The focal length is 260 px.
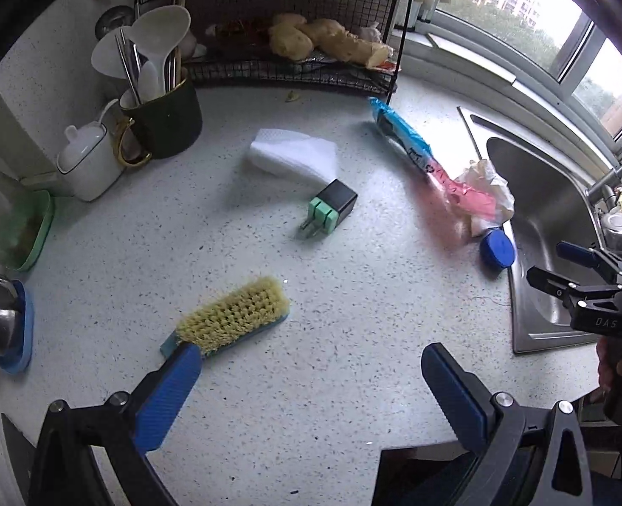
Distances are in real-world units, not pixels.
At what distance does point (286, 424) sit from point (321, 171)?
231 millimetres

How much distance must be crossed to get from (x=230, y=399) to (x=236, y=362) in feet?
0.109

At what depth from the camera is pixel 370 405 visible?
18.8 cm

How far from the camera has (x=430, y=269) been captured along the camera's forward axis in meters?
0.240

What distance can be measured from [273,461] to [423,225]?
0.888 ft

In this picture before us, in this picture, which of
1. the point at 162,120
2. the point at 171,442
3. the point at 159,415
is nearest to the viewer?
the point at 159,415

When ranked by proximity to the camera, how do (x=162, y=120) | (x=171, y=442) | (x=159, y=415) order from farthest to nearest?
(x=162, y=120), (x=171, y=442), (x=159, y=415)

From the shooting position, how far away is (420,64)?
0.351 m

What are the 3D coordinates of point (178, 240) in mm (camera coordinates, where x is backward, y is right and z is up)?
(-234, -131, 13)

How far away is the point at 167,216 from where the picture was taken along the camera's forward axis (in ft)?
0.798

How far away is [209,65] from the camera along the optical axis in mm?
284

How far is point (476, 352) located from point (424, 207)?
6.55 inches

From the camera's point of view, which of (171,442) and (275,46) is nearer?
(171,442)

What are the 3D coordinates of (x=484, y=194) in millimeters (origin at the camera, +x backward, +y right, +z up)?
(-217, 175, 61)

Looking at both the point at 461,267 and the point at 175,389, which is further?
the point at 461,267

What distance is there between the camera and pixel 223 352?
0.198m

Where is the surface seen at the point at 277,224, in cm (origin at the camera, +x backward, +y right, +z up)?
(-24.7, -3.2, 2.8)

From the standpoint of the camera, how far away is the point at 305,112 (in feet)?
1.038

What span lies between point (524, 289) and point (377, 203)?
0.207m

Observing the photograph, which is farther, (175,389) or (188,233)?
(188,233)

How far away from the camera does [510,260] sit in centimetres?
22.8

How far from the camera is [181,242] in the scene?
0.233 meters

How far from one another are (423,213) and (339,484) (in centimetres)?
28.2
